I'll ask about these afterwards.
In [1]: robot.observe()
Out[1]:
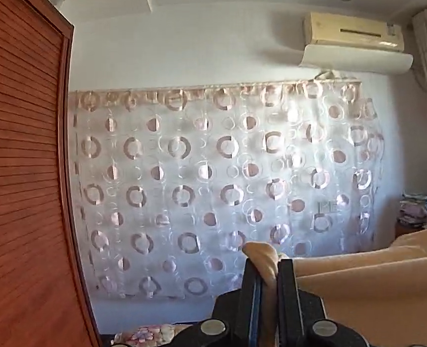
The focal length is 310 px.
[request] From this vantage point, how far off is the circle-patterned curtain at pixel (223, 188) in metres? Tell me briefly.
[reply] Close to 1.99 meters.
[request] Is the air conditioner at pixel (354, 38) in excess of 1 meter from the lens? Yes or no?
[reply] Yes.
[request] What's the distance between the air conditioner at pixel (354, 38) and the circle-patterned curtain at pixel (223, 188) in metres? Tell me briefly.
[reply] Roughly 1.40 meters in a straight line.
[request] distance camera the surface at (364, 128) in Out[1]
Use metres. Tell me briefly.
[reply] The surface at (364, 128) in Out[1] sits about 2.00 meters away.
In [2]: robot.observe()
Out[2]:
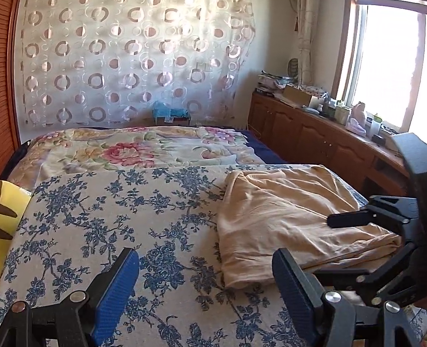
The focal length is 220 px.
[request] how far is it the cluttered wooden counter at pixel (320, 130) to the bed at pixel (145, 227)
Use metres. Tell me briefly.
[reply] ~1.63 meters
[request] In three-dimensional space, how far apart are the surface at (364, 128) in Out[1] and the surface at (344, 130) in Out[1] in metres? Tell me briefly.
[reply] About 0.17 meters.
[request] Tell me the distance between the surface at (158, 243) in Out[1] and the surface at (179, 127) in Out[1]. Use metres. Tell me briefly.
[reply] About 0.77 meters.
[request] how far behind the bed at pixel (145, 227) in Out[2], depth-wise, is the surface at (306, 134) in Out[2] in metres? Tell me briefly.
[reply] Roughly 1.42 meters.
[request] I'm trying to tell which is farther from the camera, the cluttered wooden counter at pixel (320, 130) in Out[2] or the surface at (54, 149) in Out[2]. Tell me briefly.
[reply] That would be the cluttered wooden counter at pixel (320, 130) in Out[2].
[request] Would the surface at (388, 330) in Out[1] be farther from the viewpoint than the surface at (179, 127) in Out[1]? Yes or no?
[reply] No.
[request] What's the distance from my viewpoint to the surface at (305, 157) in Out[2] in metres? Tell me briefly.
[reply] Looks like 1.73 meters.
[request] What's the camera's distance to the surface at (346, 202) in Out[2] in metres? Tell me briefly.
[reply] Its depth is about 0.37 meters.
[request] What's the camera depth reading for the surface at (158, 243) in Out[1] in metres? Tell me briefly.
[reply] That's 1.97 meters.
